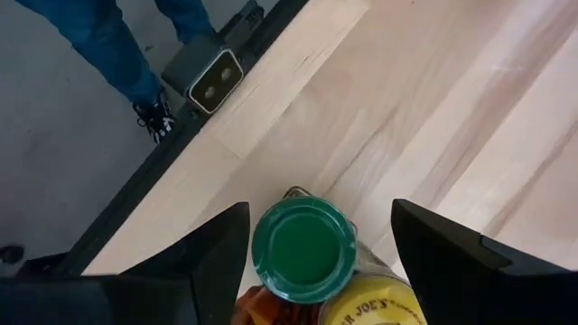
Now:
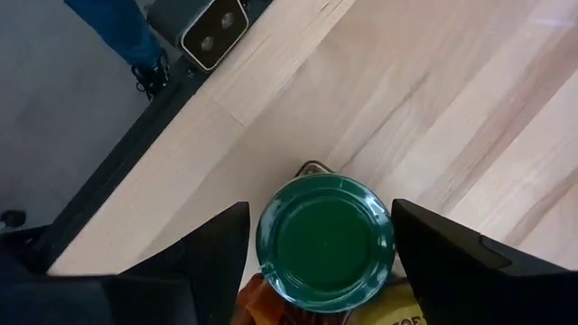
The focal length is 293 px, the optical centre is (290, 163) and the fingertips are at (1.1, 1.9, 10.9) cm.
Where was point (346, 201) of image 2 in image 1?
[318, 216]
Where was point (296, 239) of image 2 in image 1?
[282, 245]
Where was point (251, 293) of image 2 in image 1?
[250, 298]
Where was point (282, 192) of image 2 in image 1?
[271, 209]
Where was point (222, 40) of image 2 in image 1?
[222, 88]
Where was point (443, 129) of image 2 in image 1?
[412, 155]
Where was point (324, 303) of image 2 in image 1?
[306, 295]
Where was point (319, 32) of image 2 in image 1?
[301, 80]
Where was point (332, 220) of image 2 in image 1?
[309, 230]
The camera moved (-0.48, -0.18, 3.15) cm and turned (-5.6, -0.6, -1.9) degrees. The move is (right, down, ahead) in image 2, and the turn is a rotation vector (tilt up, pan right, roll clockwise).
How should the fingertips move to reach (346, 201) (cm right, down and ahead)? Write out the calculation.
Match in image 1: (318, 216)
Lens distortion: small
With the camera's turn undone = (318, 216) rotated by (5.6, 0.6, 1.9) degrees = (319, 188)
Disparity in x = 319 - 346 = -27 px
Pixels from centre = 319 - 290 = 29 px
Depth = (focal length * move right - pixels from centre * move ahead) / disparity = (293 * (-0.48) - 29 * 3.15) / (-27) = (-140.64 - 91.35) / (-27) = -231.99 / (-27) = 8.6 cm
Right of the camera = (x - centre x) * depth / focal length = (346 - 290) * 8.6 / 293 = 1.6 cm
Down from the camera = (y - centre y) * depth / focal length = (201 - 163) * 8.6 / 293 = 1.1 cm
From the fingertips = (right, down, depth) - fingertips = (1.6, 1.1, 8.6) - (1.1, 1.9, 10.9) = (0.5, -0.8, -2.3) cm
Between the fingers? maybe
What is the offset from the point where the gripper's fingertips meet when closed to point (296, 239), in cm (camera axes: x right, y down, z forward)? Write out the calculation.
Match in image 1: (282, 245)
Lens distortion: small
With the camera's turn undone = (282, 245) rotated by (5.6, 0.6, 1.9) degrees = (283, 215)
Disparity in y = 215 - 239 = -24 px
Pixels from centre = 215 - 163 = 52 px
Depth = (focal length * move down - pixels from centre * move ahead) / disparity = (293 * (-0.18) - 52 * 3.15) / (-24) = (-52.74 - 163.8) / (-24) = -216.54 / (-24) = 9.0 cm
Right of the camera = (x - centre x) * depth / focal length = (296 - 290) * 9.0 / 293 = 0.2 cm
Down from the camera = (y - centre y) * depth / focal length = (239 - 163) * 9.0 / 293 = 2.3 cm
From the fingertips = (right, down, depth) - fingertips = (0.2, 2.3, 9.0) - (1.1, 1.9, 10.9) = (-0.9, 0.4, -1.9) cm
Between the fingers? yes
